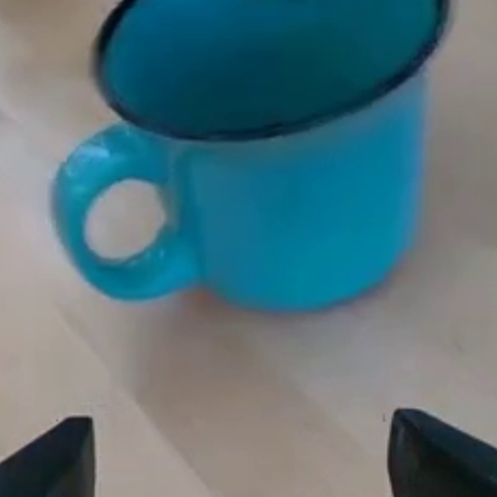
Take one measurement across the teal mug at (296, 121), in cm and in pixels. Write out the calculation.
Physical span: about 9.7 cm
Opposite edges: (115, 110), (424, 130)
Apparent span = sqrt((424 - 115)^2 + (130 - 110)^2) = 310 px
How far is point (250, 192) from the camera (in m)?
0.21
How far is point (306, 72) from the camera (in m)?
0.25
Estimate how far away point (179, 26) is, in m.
0.24
